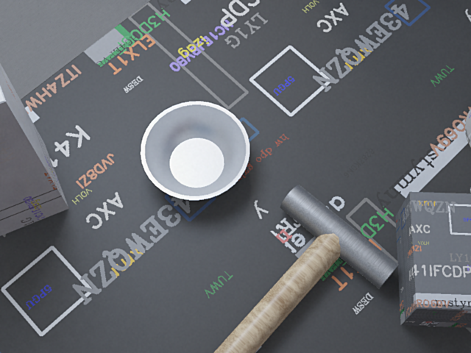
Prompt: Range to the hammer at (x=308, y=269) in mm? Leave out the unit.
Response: 619

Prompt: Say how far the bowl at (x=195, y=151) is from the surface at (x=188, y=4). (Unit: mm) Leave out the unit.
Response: 167

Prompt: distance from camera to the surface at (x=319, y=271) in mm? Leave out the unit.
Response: 622

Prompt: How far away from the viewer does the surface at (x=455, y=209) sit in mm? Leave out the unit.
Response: 601

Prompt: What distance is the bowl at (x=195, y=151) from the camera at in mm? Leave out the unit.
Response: 686

